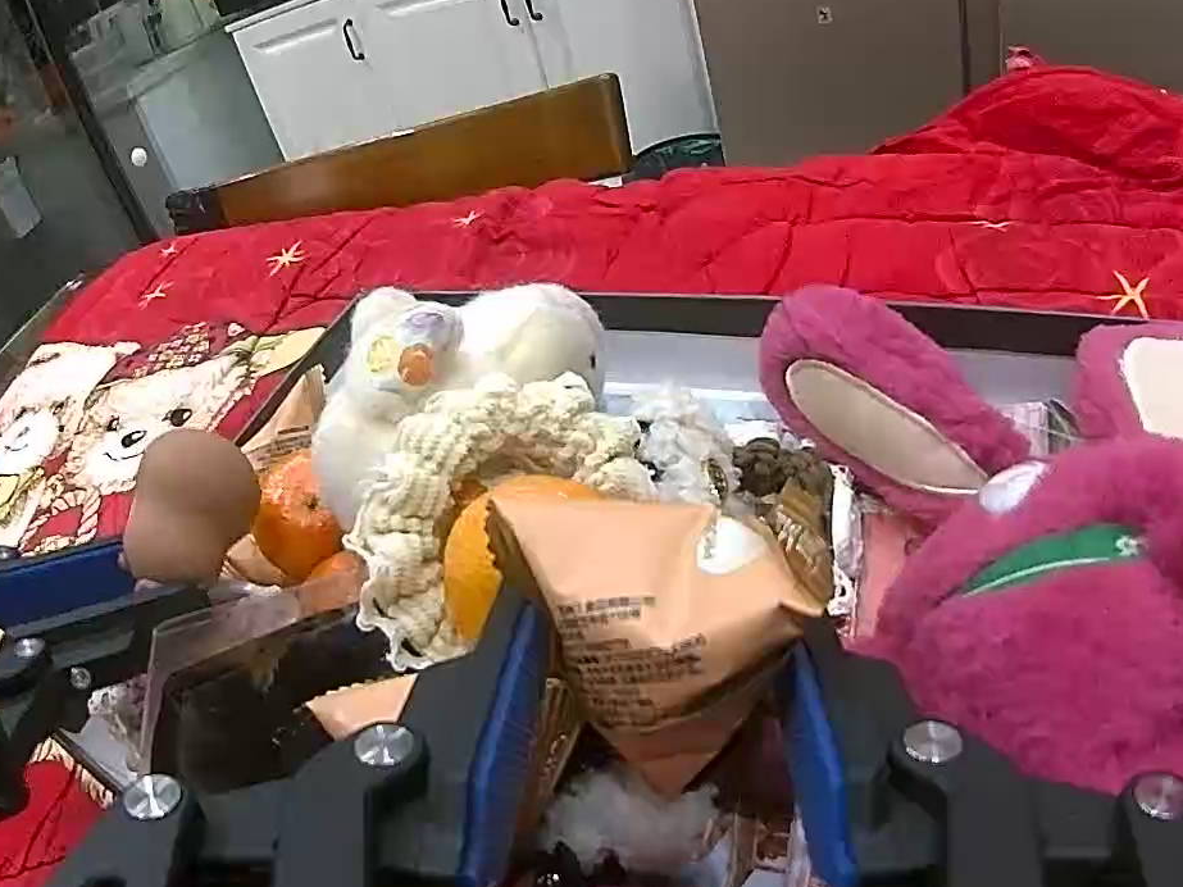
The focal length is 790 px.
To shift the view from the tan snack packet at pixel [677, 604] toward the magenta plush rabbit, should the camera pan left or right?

Right.

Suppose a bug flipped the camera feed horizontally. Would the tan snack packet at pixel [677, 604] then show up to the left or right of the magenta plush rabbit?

Right.

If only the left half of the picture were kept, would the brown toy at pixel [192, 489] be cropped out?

No.

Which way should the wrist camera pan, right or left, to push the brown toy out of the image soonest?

Right.

